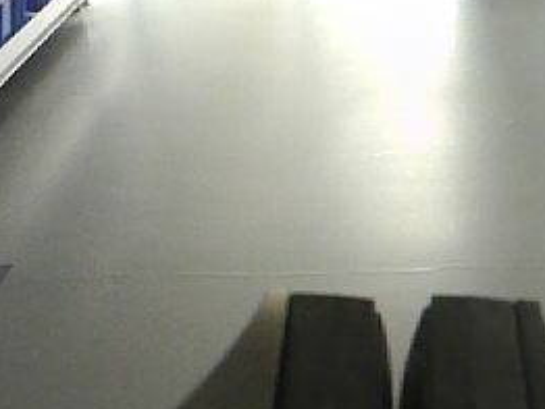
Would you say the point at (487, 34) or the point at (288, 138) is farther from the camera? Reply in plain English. Probably the point at (487, 34).
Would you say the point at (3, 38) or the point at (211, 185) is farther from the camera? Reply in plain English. Probably the point at (3, 38).
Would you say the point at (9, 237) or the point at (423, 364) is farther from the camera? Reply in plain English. Probably the point at (9, 237).
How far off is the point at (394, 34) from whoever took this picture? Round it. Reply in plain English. The camera is 3.4 m from the point at (394, 34).
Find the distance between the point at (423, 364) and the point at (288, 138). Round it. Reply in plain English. Estimated: 2.6 m.
